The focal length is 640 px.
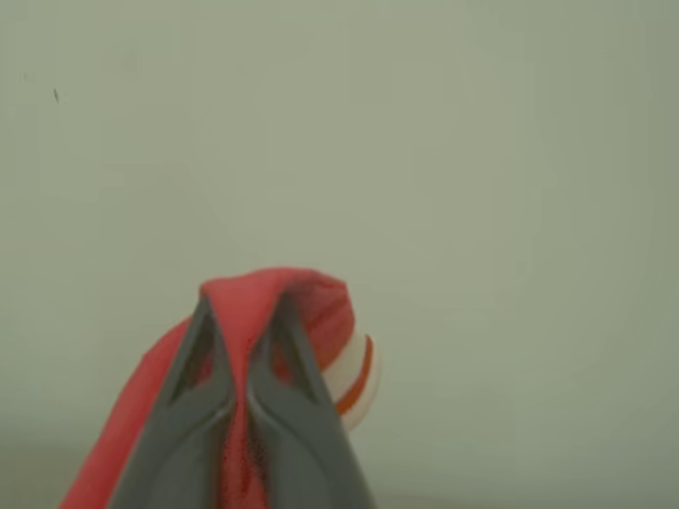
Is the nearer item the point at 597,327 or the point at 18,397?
the point at 597,327

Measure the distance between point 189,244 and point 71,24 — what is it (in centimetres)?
20.0

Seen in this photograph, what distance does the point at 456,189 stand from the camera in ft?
1.645

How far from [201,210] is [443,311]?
0.709 feet

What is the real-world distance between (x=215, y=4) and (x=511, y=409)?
40.0cm

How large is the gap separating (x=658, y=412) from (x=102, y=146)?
1.645ft

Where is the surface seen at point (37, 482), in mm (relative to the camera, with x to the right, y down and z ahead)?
(-182, 138, 360)

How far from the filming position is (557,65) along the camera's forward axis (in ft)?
1.547

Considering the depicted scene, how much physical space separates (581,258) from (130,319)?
379mm

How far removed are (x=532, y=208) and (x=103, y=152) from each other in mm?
347

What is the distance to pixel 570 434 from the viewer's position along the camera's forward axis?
539 millimetres

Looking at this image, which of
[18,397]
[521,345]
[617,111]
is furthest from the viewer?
[18,397]

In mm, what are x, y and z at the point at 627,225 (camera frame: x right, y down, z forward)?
(210, -21, 494)

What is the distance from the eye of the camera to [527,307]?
0.518 m

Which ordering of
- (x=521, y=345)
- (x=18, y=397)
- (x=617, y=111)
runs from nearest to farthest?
(x=617, y=111)
(x=521, y=345)
(x=18, y=397)

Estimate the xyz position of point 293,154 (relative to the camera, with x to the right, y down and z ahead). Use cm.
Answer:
(-3.7, -8.0, 50.7)

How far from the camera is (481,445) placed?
55.1cm

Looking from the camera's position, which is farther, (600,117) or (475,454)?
(475,454)

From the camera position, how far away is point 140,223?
0.536m

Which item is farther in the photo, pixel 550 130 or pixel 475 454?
pixel 475 454

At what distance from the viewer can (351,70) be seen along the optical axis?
1.597 feet

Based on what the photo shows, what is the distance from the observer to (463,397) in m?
0.542

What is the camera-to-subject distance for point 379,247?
0.518 meters
